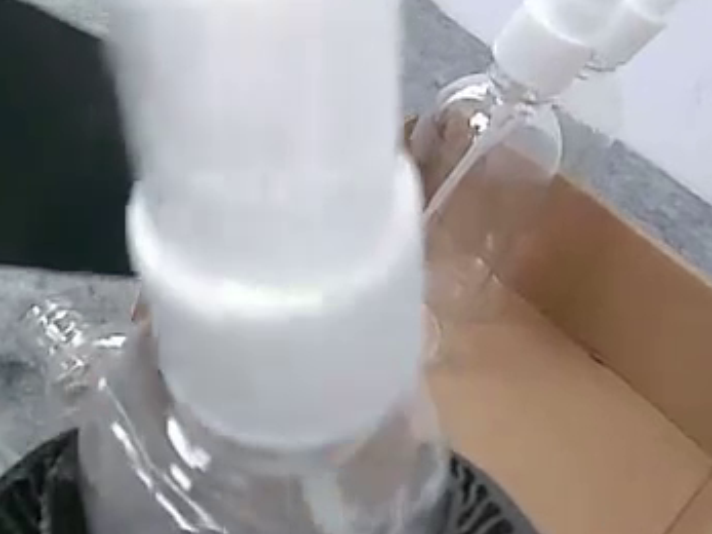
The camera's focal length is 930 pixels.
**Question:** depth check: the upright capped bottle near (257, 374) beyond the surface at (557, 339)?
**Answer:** no

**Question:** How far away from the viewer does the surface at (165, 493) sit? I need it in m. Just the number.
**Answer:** 0.104

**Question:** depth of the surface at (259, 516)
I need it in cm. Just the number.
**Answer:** 10.1

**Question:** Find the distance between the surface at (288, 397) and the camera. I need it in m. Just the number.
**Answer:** 0.082

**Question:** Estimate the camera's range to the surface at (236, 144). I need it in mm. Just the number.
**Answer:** 70

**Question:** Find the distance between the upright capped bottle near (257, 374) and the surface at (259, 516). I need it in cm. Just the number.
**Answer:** 2.8

